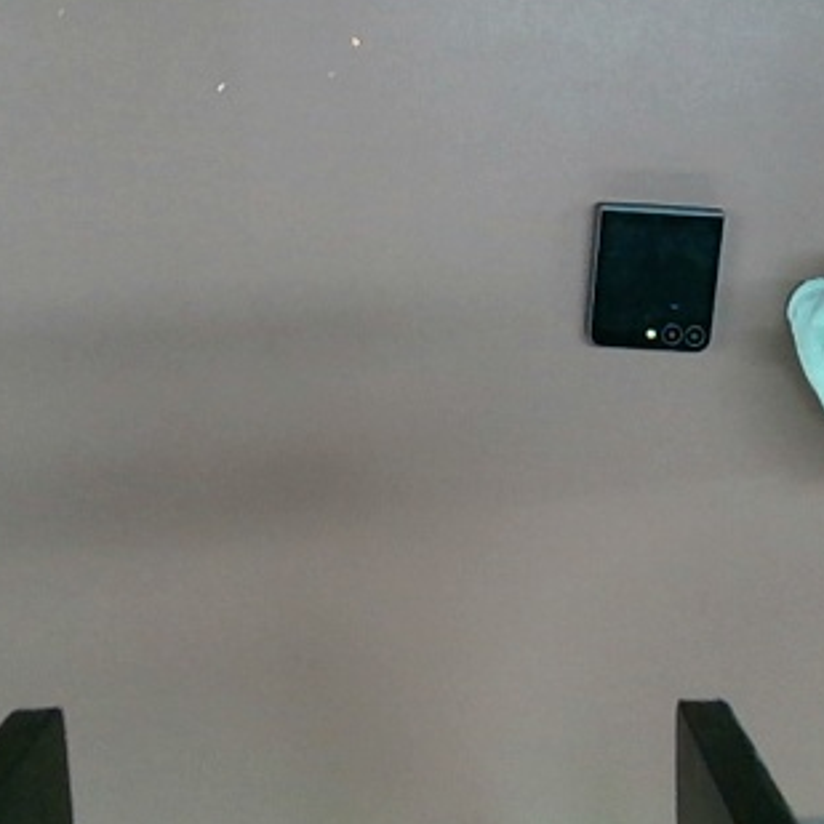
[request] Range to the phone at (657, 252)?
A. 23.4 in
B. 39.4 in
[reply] A
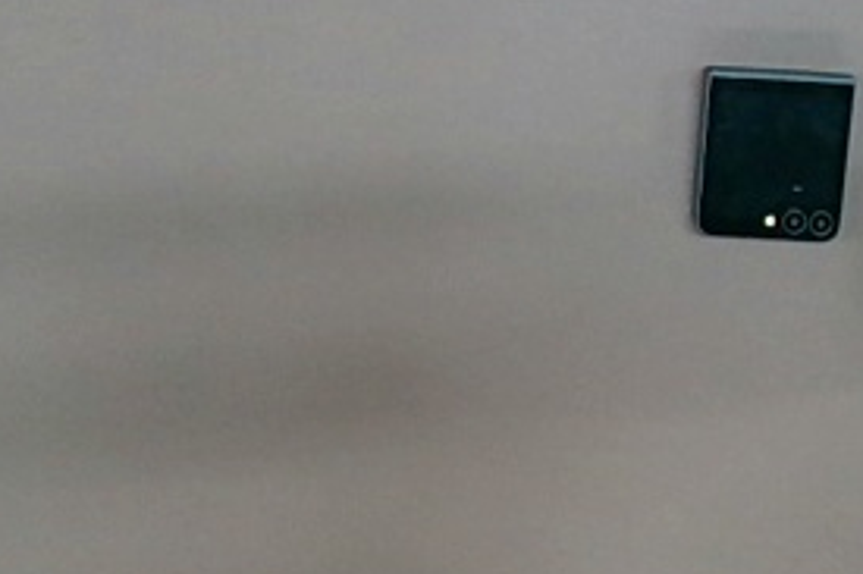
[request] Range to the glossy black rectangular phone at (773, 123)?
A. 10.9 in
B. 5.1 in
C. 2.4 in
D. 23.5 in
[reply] D
